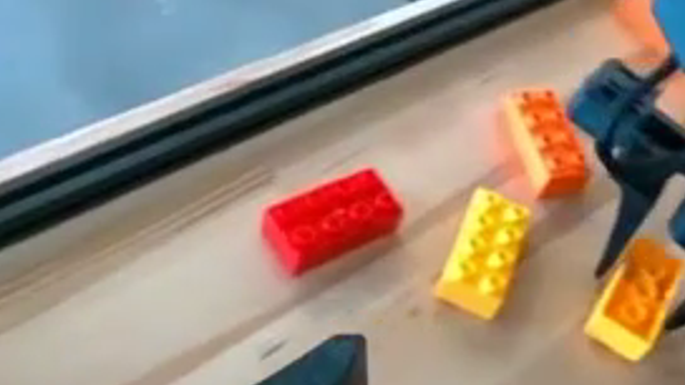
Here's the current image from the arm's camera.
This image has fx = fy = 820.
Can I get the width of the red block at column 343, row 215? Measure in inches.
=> 1.3 inches.
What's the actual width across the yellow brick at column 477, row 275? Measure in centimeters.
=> 3.2 centimeters.
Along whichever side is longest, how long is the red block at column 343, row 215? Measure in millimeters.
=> 64 millimeters.
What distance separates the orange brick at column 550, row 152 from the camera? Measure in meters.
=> 0.470 meters.
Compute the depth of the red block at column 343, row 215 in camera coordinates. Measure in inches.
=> 15.9 inches.
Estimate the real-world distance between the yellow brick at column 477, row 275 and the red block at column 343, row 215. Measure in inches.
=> 2.9 inches.
